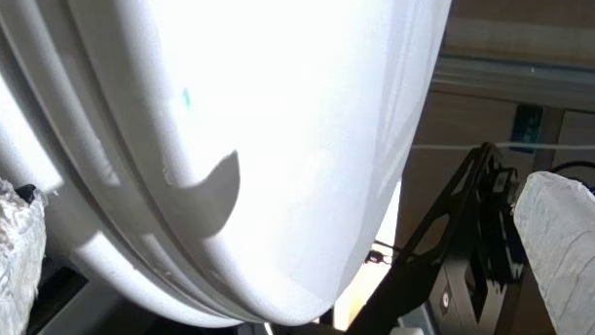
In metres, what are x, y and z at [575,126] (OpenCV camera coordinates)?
(0.487, -0.069, 1.196)

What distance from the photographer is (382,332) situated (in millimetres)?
471

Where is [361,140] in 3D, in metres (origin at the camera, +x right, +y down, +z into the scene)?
(0.024, -0.010, 0.259)

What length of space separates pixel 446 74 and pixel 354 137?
3.263 feet

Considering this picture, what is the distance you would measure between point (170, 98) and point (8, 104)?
36 millimetres

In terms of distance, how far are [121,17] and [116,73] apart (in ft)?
0.042

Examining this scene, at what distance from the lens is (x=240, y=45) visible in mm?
143

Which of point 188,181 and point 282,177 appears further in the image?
point 282,177

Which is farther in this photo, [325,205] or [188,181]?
[325,205]

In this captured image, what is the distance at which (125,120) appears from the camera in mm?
128

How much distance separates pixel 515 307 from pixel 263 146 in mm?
610

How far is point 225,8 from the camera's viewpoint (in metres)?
0.134

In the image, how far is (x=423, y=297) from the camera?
1.631 feet

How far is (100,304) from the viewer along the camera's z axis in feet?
1.438

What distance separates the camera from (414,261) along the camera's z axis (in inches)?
21.20

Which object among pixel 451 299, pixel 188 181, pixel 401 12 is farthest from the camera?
pixel 451 299

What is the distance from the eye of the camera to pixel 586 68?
1106 millimetres

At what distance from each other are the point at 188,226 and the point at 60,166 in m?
0.033

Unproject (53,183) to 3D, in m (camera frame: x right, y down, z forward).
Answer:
(-0.058, 0.004, 0.145)

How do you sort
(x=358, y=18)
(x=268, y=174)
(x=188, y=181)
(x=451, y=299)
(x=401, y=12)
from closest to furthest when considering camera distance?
(x=188, y=181), (x=268, y=174), (x=358, y=18), (x=401, y=12), (x=451, y=299)

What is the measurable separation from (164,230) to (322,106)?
7.3cm

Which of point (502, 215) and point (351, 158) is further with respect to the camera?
point (502, 215)

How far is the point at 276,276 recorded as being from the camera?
7.96 inches
